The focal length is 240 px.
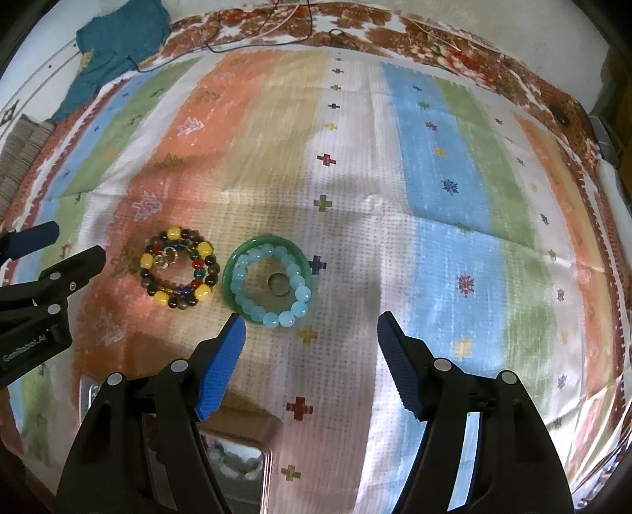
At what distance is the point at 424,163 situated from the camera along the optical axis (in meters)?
0.24

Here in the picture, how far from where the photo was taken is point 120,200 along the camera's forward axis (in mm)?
210

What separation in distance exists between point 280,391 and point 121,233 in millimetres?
223

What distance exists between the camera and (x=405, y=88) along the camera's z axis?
0.31 meters

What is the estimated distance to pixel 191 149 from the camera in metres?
0.24

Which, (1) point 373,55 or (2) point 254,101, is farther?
(1) point 373,55

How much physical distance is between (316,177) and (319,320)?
13.1cm

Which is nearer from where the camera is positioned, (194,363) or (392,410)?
(194,363)

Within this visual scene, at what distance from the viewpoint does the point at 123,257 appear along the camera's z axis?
7.43 inches

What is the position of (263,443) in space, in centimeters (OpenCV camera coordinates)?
(-2.6, 9.2, 9.3)

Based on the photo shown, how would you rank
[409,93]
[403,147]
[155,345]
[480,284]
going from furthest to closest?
[409,93] → [403,147] → [480,284] → [155,345]

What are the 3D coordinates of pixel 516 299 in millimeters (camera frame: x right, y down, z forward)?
(213, 43, 190)

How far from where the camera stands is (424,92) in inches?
12.49

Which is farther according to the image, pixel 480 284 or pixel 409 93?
pixel 409 93

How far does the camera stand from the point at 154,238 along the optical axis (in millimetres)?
199

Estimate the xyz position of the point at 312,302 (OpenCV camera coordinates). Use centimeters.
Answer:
(-0.2, 3.4, 18.5)

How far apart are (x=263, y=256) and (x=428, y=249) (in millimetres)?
143

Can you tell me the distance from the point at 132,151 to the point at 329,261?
31.1cm

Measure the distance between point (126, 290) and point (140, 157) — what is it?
18.1 cm

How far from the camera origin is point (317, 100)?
28.0 cm

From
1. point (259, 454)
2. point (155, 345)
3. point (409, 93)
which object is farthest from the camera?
point (409, 93)

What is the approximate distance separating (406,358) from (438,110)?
1.257ft

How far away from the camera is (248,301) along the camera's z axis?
0.18 meters
